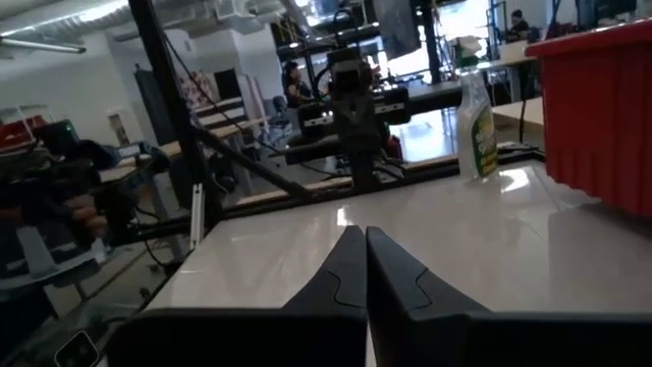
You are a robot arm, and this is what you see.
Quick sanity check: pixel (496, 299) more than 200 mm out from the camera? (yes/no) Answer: yes
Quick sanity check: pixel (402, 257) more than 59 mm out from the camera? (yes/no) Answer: yes
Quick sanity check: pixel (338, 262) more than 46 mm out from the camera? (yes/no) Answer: yes
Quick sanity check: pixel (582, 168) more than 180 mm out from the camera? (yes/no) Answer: yes
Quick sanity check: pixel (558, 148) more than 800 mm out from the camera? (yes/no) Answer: no
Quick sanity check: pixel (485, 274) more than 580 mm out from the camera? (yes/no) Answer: no
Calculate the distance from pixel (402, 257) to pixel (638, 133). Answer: 413 mm
